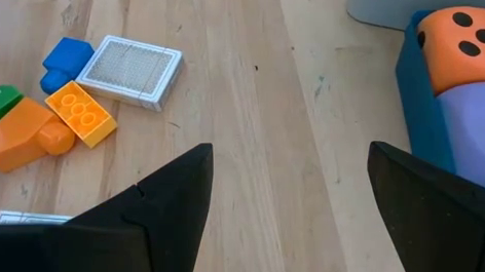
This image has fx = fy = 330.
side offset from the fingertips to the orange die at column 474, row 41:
right by 6.5 inches
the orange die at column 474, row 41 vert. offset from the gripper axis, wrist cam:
up by 0.2 inches
